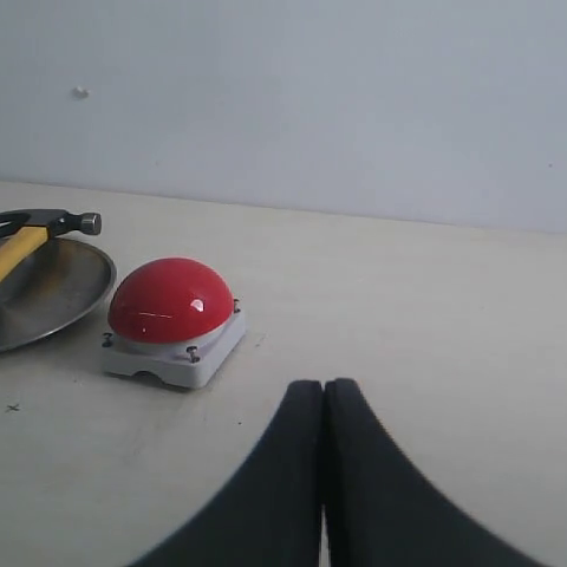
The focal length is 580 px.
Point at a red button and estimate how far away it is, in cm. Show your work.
Position in the image: (173, 300)
Edge pixels: (111, 305), (231, 295)
Apparent size = √((231 − 111)² + (305 − 295)²) = 120 px
True size ≈ 8.9 cm
Depth = focal length × true size ÷ apparent size = 580 × 8.9 ÷ 120 = 43.0 cm
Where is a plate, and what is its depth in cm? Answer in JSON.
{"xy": [63, 280], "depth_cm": 56.2}
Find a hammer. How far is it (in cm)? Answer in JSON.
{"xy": [31, 227], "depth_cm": 56.3}
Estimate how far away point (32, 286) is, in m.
0.558
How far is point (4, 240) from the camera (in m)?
0.605
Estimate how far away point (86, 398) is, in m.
0.422
